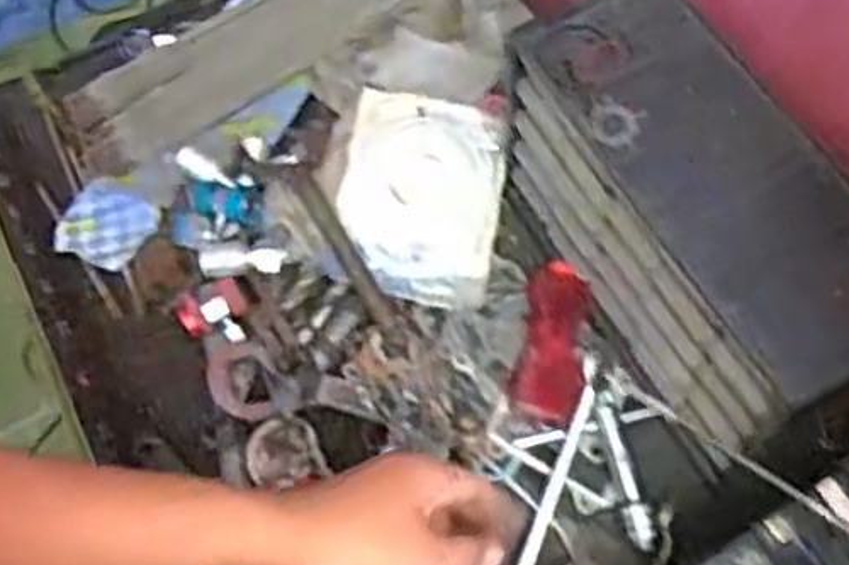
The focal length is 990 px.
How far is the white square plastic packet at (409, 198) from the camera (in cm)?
78.8
